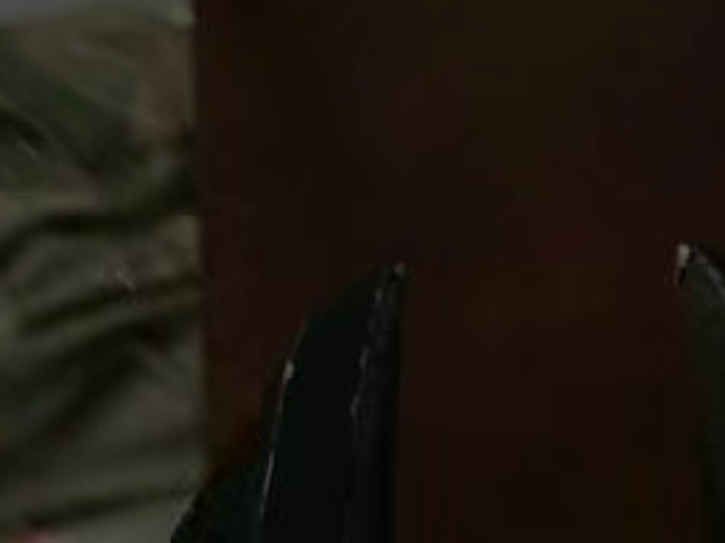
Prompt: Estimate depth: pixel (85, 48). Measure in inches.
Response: around 39.6 in

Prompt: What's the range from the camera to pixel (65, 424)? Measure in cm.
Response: around 86.0 cm

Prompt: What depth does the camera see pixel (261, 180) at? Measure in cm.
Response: around 33.8 cm

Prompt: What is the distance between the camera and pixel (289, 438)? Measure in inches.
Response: around 3.2 in

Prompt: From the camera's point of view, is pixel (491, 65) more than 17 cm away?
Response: yes

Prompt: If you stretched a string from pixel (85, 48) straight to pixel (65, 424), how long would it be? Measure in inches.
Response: around 13.3 in

